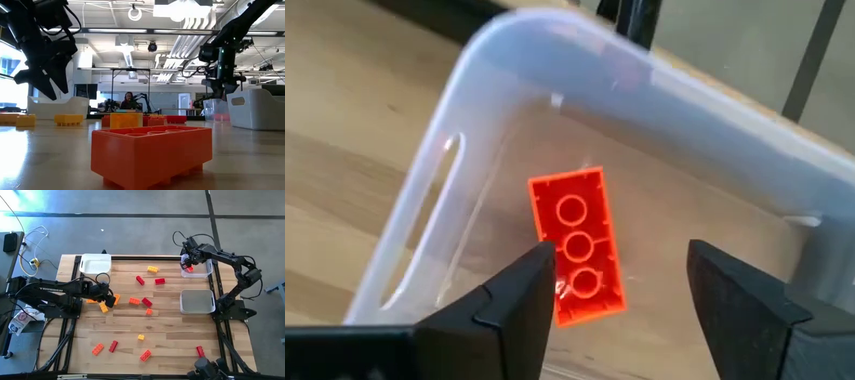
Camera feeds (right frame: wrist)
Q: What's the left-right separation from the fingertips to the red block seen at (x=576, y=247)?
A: Taken left-right from the claw, the red block seen at (x=576, y=247) is located 0.7 in to the left.
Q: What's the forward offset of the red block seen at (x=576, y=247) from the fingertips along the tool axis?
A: The axial distance from the jaws to the red block seen at (x=576, y=247) is 1.5 in.
